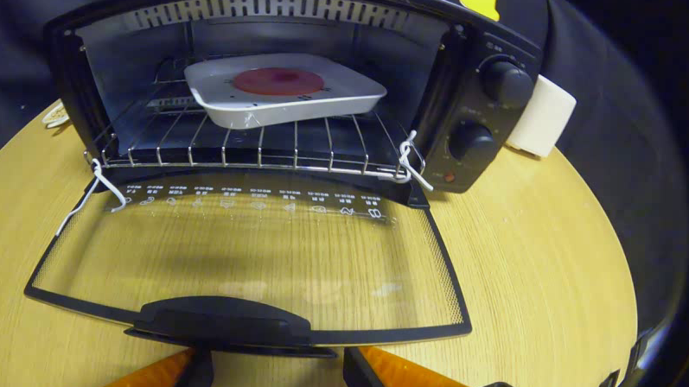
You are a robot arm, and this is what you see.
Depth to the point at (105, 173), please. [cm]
16.0
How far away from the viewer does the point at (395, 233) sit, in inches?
8.7
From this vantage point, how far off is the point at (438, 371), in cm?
14.6
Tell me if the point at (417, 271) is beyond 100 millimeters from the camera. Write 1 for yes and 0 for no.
1
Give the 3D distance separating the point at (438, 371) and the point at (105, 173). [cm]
29.5
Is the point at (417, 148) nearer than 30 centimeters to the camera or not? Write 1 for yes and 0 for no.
1
